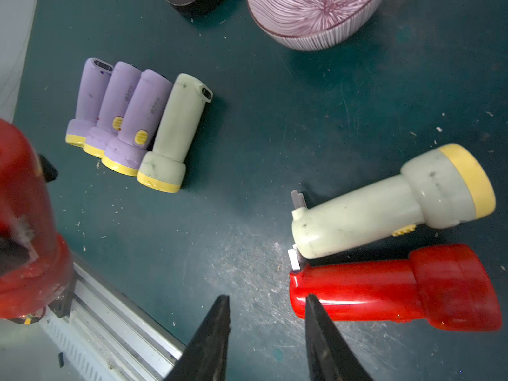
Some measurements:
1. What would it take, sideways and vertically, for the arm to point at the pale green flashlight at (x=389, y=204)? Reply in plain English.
Getting the TCP in line with the pale green flashlight at (x=389, y=204) takes 8.4 cm right and 1.3 cm up.
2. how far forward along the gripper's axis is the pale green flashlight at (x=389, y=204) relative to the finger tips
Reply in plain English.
Along the gripper's pointing direction, the pale green flashlight at (x=389, y=204) lies ahead of the fingertips by 6.1 cm.
